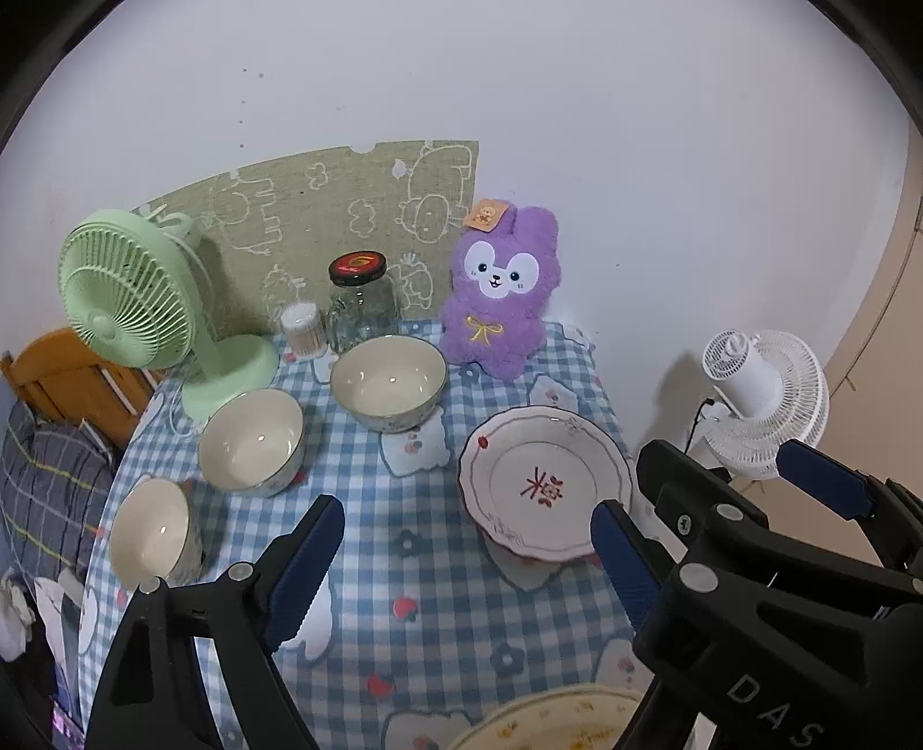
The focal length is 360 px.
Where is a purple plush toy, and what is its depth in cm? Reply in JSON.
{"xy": [505, 269], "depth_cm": 38.9}
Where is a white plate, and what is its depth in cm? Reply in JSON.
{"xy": [536, 469], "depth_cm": 36.8}
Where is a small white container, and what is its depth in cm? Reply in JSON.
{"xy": [303, 323], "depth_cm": 43.1}
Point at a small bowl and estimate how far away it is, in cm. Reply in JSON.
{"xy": [251, 446], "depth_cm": 34.1}
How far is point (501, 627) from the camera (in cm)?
26.3
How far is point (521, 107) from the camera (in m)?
0.308
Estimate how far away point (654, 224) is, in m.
0.427
